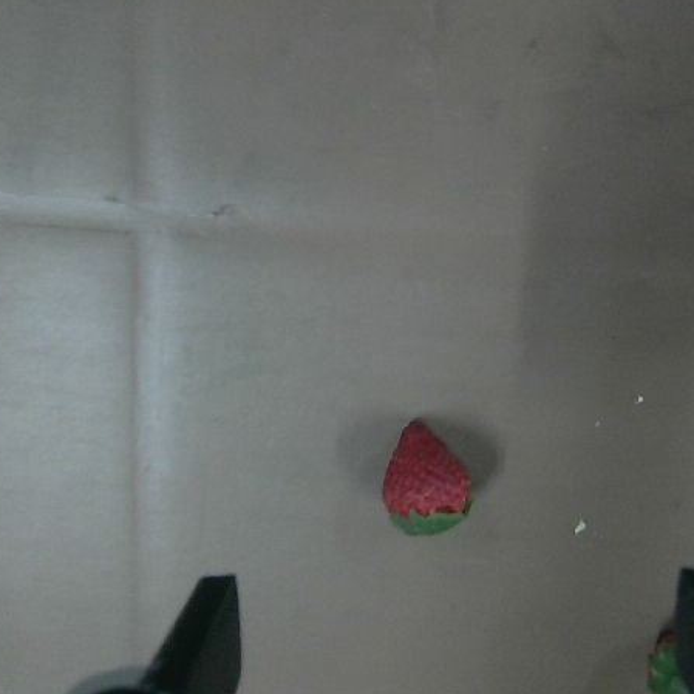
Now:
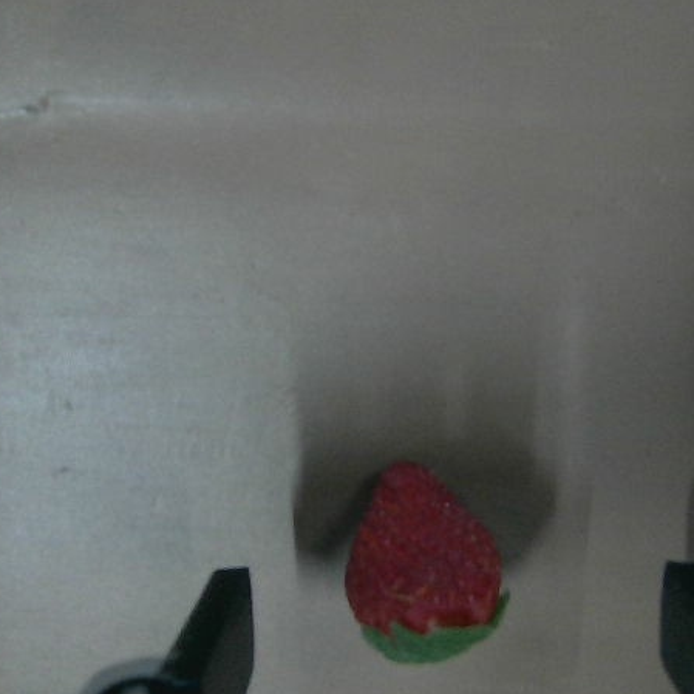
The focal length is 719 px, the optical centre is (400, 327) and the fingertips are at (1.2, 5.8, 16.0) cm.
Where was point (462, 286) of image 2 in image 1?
[455, 325]
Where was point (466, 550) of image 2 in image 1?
[450, 473]
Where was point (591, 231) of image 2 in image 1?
[530, 297]
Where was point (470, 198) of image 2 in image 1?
[463, 276]
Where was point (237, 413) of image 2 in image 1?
[321, 392]
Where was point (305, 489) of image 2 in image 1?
[358, 437]
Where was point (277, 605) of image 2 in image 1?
[335, 505]
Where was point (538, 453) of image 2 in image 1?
[494, 423]
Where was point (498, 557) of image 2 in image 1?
[469, 478]
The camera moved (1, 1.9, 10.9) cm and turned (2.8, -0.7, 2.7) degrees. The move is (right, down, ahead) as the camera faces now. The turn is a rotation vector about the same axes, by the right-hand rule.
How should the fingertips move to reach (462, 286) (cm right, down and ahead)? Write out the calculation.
Match in image 1: (455, 325)
Lens distortion: small
With the camera's turn undone = (455, 325) rotated by (-2.8, 0.7, -2.7) degrees = (465, 357)
Disparity in y = 357 - 286 = 71 px
Pixels from centre = 357 - 327 = 30 px
Depth = (focal length * move down - pixels from centre * move ahead) / disparity = (719 * 1.9 - 30 * 10.9) / 71 = (1366.1 - 327) / 71 = 1039.1 / 71 = 14.6 cm
Right of the camera = (x - centre x) * depth / focal length = (462 - 400) * 14.6 / 719 = 1.3 cm
Down from the camera = (y - centre y) * depth / focal length = (286 - 327) * 14.6 / 719 = -0.8 cm
From the fingertips = (right, down, depth) - fingertips = (1.3, -0.8, 14.6) - (1.2, 5.8, 16.0) = (0.1, -6.6, -1.4) cm
Would the fingertips close on that exact spot? no
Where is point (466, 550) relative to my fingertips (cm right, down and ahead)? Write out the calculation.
Match in image 1: (450, 473)
Lens distortion: small
With the camera's turn undone = (450, 473) rotated by (-2.8, 0.7, -2.7) degrees = (467, 507)
Disparity in y = 507 - 550 = -43 px
Pixels from centre = 507 - 327 = 180 px
Depth = (focal length * move down - pixels from centre * move ahead) / disparity = (719 * 1.9 - 180 * 10.9) / (-43) = (1366.1 - 1962) / (-43) = -595.9 / (-43) = 13.9 cm
Right of the camera = (x - centre x) * depth / focal length = (466 - 400) * 13.9 / 719 = 1.3 cm
Down from the camera = (y - centre y) * depth / focal length = (550 - 327) * 13.9 / 719 = 4.3 cm
From the fingertips = (right, down, depth) - fingertips = (1.3, 4.3, 13.9) - (1.2, 5.8, 16.0) = (0.1, -1.5, -2.1) cm
Would the fingertips close on that exact spot? maybe
